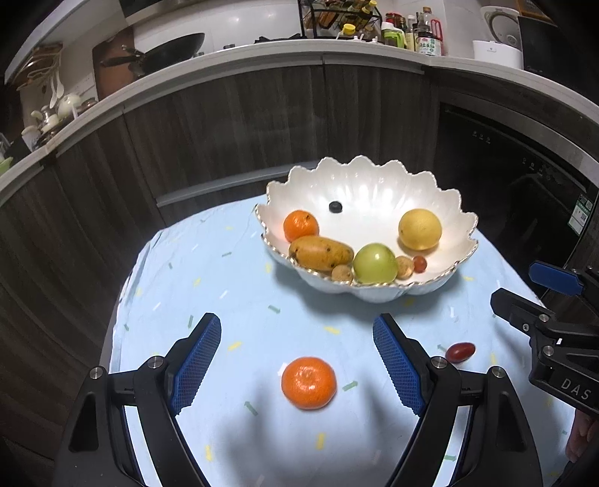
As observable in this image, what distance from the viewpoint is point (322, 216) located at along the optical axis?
34.9 centimetres

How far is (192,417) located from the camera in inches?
6.13

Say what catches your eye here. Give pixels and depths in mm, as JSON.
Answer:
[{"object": "loose tangerine", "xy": [309, 381], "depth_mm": 155}, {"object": "white scalloped bowl", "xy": [442, 195], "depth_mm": 288}, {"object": "red grape tomato", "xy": [459, 352], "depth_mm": 164}]

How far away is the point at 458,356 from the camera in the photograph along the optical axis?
16.3cm

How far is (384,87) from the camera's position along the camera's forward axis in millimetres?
527

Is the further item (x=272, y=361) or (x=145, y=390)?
(x=272, y=361)

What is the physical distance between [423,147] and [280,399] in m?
0.872

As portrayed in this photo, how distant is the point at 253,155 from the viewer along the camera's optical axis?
24.54 inches

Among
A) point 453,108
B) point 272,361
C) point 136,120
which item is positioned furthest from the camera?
point 453,108

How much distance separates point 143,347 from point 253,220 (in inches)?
10.07

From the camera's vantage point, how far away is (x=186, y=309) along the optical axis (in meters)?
0.248

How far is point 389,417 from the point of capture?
0.148 metres

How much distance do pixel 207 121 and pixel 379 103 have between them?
20.21 inches

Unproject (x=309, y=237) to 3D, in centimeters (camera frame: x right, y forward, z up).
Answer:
(1.4, 25.1, 1.9)

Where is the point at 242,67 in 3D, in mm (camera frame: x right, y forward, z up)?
(-142, 439, 489)

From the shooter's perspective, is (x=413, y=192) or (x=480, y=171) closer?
(x=413, y=192)

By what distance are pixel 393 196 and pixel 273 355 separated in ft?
0.990

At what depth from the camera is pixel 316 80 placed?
0.501 m
